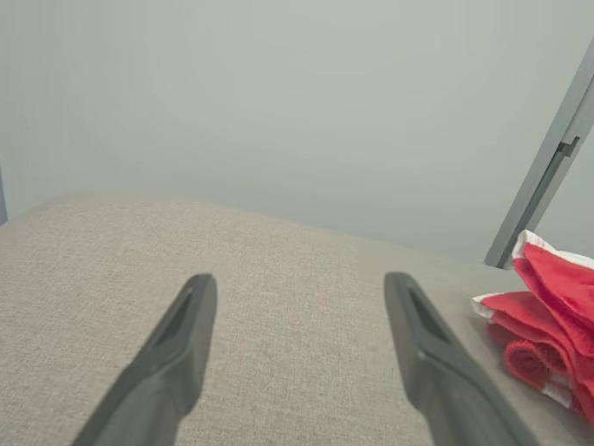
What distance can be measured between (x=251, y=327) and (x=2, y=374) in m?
0.149

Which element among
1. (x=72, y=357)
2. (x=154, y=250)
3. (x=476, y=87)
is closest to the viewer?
(x=72, y=357)

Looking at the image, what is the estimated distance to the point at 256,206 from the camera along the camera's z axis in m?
0.783

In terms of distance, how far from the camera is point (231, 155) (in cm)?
74.4

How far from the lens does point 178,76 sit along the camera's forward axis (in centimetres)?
68.6

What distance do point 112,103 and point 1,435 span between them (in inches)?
23.97

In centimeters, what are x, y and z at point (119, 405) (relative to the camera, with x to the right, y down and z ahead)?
(-2.9, 3.0, 7.0)

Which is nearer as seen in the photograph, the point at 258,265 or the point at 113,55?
the point at 258,265

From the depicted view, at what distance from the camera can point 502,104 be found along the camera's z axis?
0.676 m

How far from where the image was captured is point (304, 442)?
0.230m

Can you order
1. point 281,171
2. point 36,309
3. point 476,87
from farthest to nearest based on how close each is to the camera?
point 281,171 > point 476,87 > point 36,309

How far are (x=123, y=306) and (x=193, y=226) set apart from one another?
0.479ft

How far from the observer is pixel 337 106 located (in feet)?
2.276

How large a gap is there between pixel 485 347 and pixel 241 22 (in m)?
0.556

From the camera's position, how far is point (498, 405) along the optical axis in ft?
0.216

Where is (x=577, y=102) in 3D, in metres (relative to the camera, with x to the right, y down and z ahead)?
(0.452, -0.193, 0.671)

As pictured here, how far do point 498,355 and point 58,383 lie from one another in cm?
30.4

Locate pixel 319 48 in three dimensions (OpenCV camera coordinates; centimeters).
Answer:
(3.4, -26.5, 65.4)

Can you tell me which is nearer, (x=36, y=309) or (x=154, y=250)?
(x=36, y=309)

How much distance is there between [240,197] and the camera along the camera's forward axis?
77.9 cm

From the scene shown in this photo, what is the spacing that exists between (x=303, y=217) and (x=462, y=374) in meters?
0.716

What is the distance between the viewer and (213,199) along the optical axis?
78.2cm
